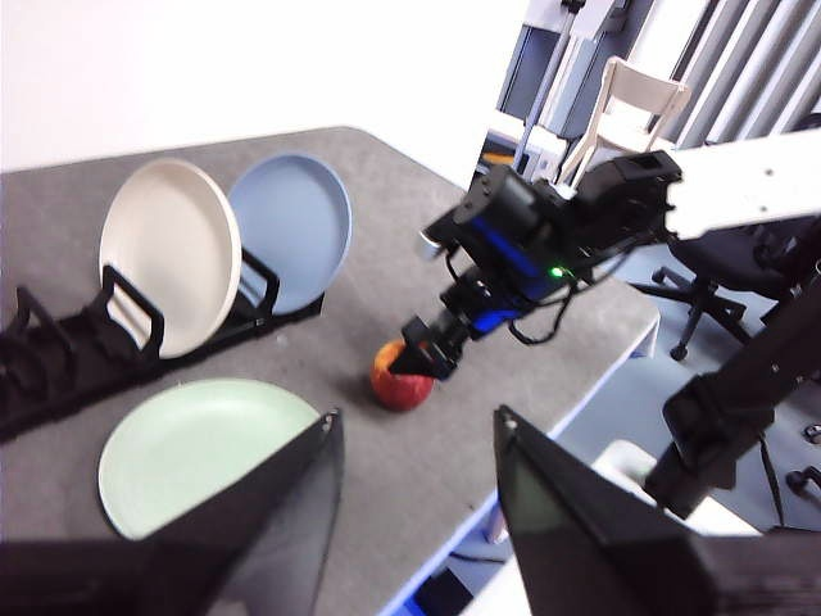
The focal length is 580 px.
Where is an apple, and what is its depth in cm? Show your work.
Position in the image: (400, 392)
Edge pixels: (376, 352), (418, 405)
Apparent size = √((418 - 376)² + (405 - 352)²) = 68 px
Real size ≈ 7.4 cm
Depth = focal length · real size / apparent size = 580 · 7.4 / 68 = 63.1 cm
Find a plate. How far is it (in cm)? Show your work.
Position in the image: (195, 436)
Edge pixels: (100, 497), (276, 388)
Apparent size = √((276 - 100)² + (497 - 388)²) = 207 px
Real size ≈ 18.5 cm
Depth = focal length · real size / apparent size = 580 · 18.5 / 207 = 51.8 cm
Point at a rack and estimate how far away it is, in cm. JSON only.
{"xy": [69, 362], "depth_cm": 52.6}
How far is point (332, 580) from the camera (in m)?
0.48
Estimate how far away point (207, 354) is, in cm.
64.2
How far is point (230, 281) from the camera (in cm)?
55.4
